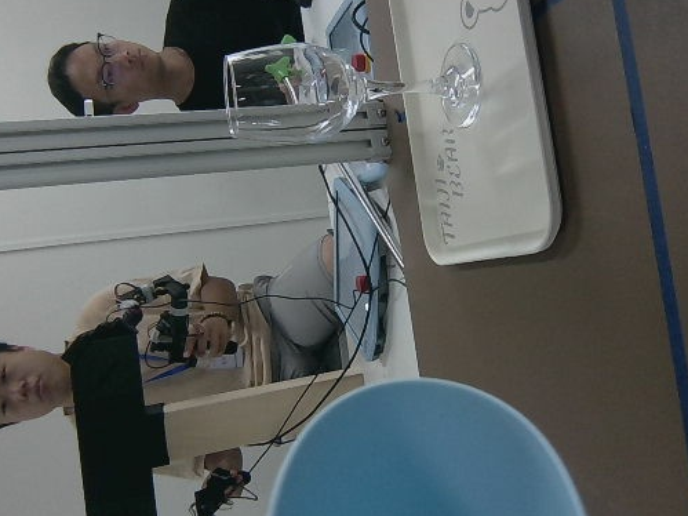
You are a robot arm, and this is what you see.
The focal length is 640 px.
Prompt: How far does the camera sit from point (207,4)?
Response: 163.8 cm.

Prompt: Tell me the distance from the camera to point (679,418).
Response: 35.3 cm.

Prompt: Could you estimate how far point (499,258) is from the camera?
Response: 51.8 cm.

